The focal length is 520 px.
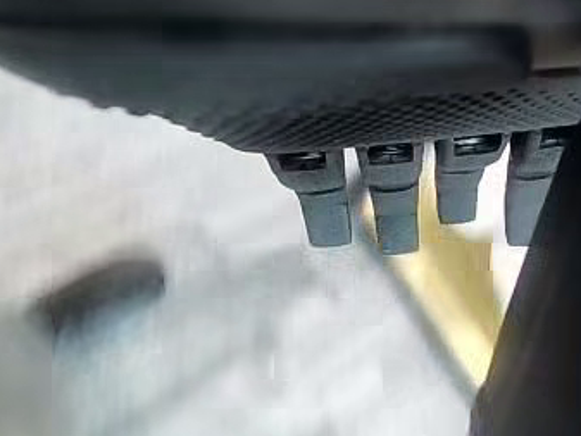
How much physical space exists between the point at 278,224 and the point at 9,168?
266mm

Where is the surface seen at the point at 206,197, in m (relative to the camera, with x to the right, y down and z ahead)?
(-0.090, -0.023, 0.625)

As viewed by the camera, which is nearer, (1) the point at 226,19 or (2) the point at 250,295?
(1) the point at 226,19

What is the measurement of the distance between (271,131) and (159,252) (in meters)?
0.538

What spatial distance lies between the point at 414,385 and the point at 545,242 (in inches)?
25.13

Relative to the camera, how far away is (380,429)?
642mm

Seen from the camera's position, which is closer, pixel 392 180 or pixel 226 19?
pixel 226 19

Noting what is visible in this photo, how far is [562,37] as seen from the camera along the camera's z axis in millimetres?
58

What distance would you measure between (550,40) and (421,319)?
25.32 inches

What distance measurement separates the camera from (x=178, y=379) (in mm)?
600

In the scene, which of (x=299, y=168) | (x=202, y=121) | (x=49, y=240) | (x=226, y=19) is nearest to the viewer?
(x=226, y=19)

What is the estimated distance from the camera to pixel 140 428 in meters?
0.587

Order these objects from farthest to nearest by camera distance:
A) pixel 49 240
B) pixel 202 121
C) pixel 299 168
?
pixel 49 240 → pixel 299 168 → pixel 202 121

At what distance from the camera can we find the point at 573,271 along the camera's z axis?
0.061 metres

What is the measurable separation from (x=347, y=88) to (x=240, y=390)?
57.9 cm

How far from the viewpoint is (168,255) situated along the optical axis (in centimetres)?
61.1

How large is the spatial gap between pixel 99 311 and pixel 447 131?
55.5 cm

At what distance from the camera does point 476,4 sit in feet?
0.180

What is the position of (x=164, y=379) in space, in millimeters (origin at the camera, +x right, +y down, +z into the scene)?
(-123, 166, 597)

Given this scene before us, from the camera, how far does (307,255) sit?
644mm

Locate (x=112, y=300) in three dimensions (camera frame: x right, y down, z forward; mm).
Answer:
(-173, 83, 596)

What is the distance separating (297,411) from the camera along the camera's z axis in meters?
0.622

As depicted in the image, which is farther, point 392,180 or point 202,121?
point 392,180
